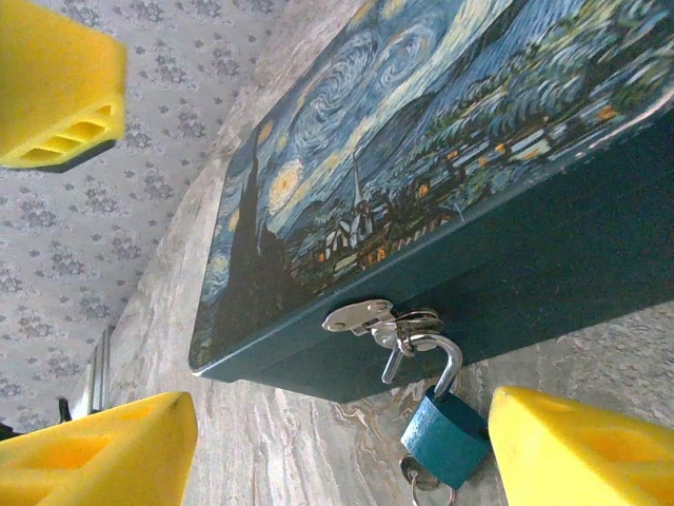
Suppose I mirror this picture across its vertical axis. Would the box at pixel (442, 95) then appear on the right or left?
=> left
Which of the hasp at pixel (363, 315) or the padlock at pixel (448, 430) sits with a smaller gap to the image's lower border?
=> the padlock
